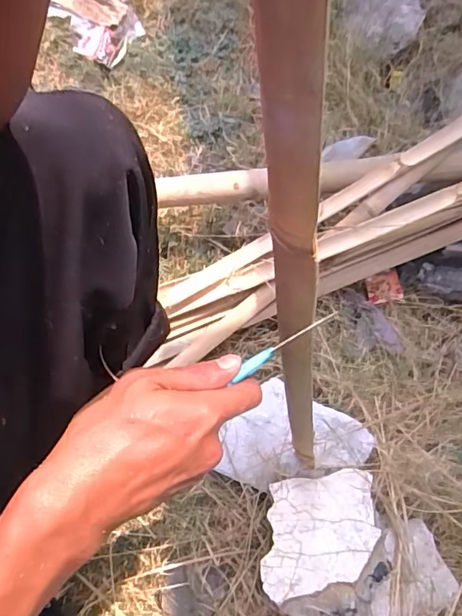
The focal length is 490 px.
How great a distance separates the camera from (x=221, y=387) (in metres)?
0.282

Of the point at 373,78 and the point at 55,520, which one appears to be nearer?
the point at 55,520

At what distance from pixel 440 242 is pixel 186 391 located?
0.622 meters

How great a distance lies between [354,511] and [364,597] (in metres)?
0.097

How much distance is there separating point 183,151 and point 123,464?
2.876ft

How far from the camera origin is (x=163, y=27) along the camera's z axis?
1205 millimetres

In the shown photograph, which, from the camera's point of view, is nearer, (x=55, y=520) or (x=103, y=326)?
(x=55, y=520)

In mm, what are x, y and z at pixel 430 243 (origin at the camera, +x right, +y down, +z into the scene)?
(296, -90, 770)

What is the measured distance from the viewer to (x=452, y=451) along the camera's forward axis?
2.377 feet

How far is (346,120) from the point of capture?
1.004 m

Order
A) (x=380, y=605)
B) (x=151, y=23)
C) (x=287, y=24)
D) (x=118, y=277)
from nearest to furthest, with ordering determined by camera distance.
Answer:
(x=287, y=24) < (x=118, y=277) < (x=380, y=605) < (x=151, y=23)

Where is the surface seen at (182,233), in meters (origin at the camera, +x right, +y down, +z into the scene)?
(-0.085, -0.122, 0.874)

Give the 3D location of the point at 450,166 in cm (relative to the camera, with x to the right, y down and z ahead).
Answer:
(31.8, -20.0, 76.9)

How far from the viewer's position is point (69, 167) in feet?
1.029

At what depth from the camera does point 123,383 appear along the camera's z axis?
0.263m

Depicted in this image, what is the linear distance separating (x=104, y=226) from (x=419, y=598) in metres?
0.561

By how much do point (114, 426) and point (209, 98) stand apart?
3.114 ft

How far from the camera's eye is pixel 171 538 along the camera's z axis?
0.649m

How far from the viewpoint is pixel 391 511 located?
0.608 metres

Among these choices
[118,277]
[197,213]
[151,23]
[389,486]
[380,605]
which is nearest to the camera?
[118,277]

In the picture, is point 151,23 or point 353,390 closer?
point 353,390

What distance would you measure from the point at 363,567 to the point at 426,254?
1.543 feet

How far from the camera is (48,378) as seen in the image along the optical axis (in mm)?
369
